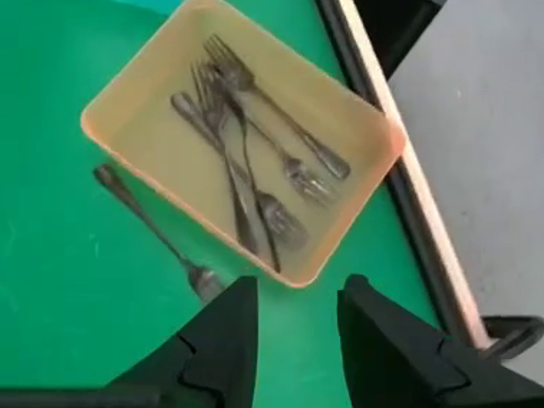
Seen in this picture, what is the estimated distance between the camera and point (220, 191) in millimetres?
492

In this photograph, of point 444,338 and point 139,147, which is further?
point 139,147

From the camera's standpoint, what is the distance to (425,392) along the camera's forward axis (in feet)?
0.205

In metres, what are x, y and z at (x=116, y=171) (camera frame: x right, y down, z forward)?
(-0.161, -0.033, 0.481)

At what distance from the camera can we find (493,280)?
4.673 feet

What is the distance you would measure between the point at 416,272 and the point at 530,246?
116.4 centimetres

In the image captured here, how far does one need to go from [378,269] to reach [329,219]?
7.5 centimetres

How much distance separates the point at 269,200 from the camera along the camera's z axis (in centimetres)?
49.1

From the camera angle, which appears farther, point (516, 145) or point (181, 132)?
point (516, 145)

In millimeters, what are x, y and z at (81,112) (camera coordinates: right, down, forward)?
(-204, -97, 493)

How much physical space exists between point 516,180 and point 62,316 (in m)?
1.480

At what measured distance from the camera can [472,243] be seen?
1.450 m

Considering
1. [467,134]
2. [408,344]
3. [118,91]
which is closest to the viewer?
[408,344]

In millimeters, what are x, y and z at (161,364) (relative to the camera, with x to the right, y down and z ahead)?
(-16, 23, 65)

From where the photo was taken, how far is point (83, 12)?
52.3 cm

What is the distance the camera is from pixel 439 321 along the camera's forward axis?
0.491 m

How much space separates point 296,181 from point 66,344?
0.280 meters

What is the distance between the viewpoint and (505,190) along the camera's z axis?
151.5cm

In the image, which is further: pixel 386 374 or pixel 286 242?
pixel 286 242

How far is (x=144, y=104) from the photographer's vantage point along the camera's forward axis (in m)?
0.488

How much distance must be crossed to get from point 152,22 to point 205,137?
0.153m

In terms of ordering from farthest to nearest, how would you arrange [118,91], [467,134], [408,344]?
[467,134] > [118,91] > [408,344]

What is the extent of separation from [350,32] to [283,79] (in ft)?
0.377
